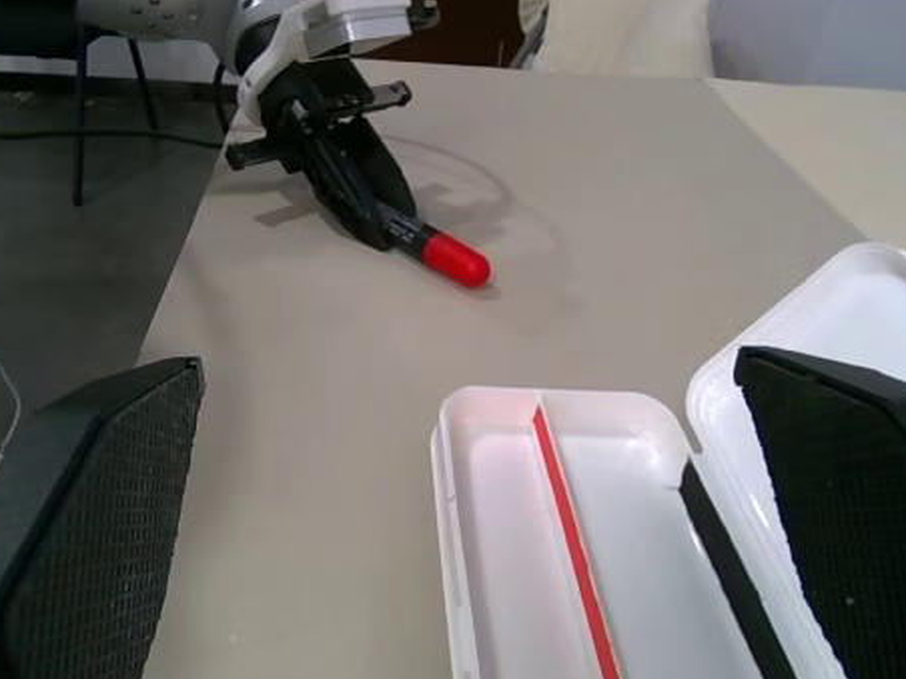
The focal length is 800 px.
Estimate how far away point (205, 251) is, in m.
0.402
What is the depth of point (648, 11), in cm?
118.2
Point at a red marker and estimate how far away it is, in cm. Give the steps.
Position in the image: (431, 247)
Opposite edges: (380, 217), (488, 279)
Span in the image = sqrt((488 - 380)^2 + (279 - 217)^2) = 125 px
Real span: about 6.3 cm
Distance = focal length * real span / span in the image = 800 * 6.3 / 125 = 40.3 cm
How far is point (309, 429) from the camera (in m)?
0.296
